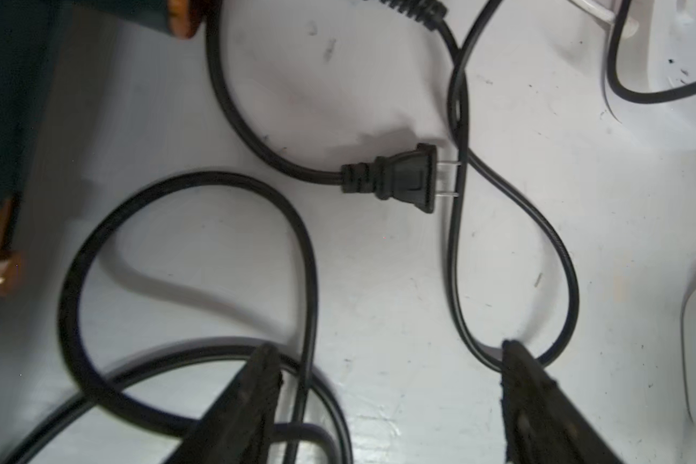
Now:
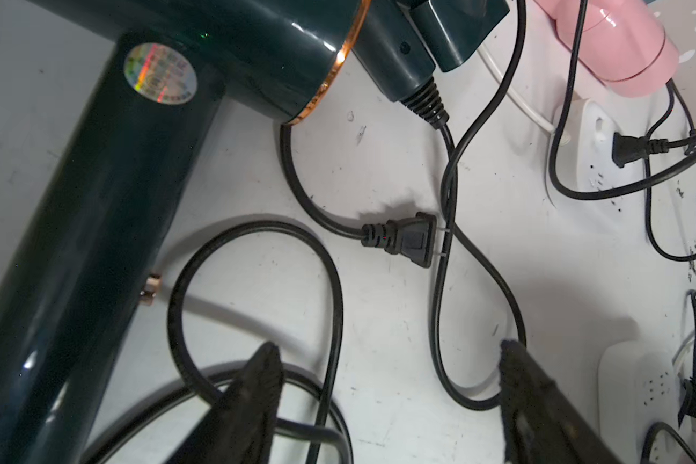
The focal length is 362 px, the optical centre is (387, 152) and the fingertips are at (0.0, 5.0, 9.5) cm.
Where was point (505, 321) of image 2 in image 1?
[550, 270]
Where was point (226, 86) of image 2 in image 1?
out of view
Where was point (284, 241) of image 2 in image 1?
[233, 195]
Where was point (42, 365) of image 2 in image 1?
out of view
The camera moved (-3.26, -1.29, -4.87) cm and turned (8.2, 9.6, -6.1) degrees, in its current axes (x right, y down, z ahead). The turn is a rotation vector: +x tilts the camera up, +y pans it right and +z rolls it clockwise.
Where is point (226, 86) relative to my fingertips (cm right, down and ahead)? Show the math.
Same point in image 1: out of view, so can't triangulate
Depth by eye ~ 12.2 cm
Right of the camera = (x - centre x) * depth / focal length = (226 - 387) * 12.2 / 362 = -5.4 cm
Down from the camera = (y - centre y) * depth / focal length = (86 - 152) * 12.2 / 362 = -2.2 cm
Offset = (right, down, depth) - fingertips = (-5.4, -2.2, 12.2) - (0.0, 5.0, 9.5) = (-5.4, -7.2, 2.7) cm
Between the fingers? no
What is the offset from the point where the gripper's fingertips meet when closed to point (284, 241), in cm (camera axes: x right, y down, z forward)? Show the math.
Same point in image 1: (233, 195)
Lens distortion: small
Without the rotation = (233, 195) rotated by (-8.2, -9.6, 6.1) degrees = (142, 233)
Parallax in x = 142 - 284 = -142 px
Pixels from centre = 142 - 387 = -245 px
Depth = (focal length * move right - pixels from centre * move ahead) / parallax = (362 * (-3.26) - (-245) * (-4.87)) / (-142) = (-1180.12 - 1193.15) / (-142) = -2373.27 / (-142) = 16.7 cm
Right of the camera ~ -4.8 cm
Down from the camera ~ 3.8 cm
Offset = (right, down, depth) - fingertips = (-4.8, 3.8, 16.7) - (0.0, 5.0, 9.5) = (-4.8, -1.2, 7.2) cm
Between the fingers? no
